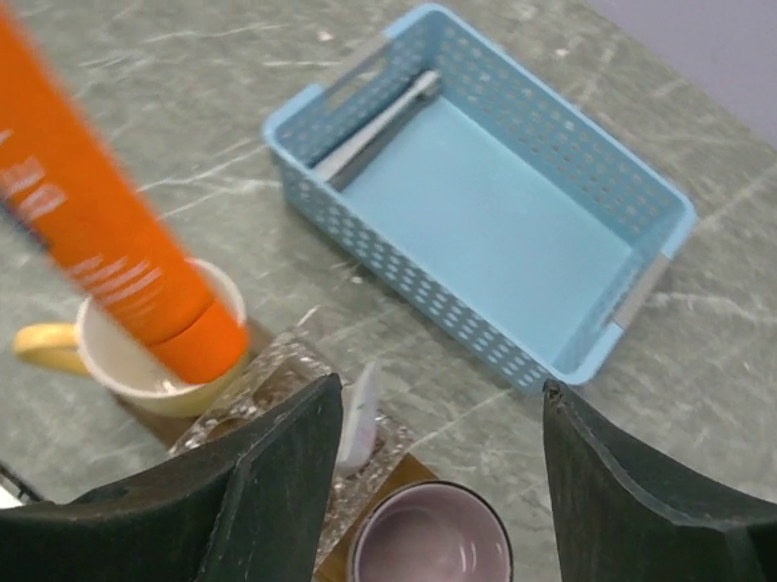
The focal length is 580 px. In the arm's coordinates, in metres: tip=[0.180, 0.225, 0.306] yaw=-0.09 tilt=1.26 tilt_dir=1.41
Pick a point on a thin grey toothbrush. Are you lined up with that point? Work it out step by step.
Thin grey toothbrush: pixel (380, 127)
Where the gripper would land if it went straight down: (382, 476)
Offset right in the image ≈ -0.012 m
Offset up in the image ≈ 0.312 m
Image right, in the arm's axes = (cos(yaw), sin(yaw)) = (cos(-0.09), sin(-0.09)) = (0.996, -0.090)
Image up, in the arm's axes = (-sin(yaw), cos(yaw)) = (0.090, 0.996)
Move = offset right * image right + offset up * image up = -0.012 * (0.996, -0.090) + 0.312 * (0.090, 0.996) = (0.016, 0.312) m
New position = tip + move = (0.180, 0.225) + (0.016, 0.312) = (0.196, 0.537) m
Length of the move = sqrt(0.016^2 + 0.312^2) = 0.312 m
Lined up (within 0.02 m)? 0.312 >= 0.02, so no
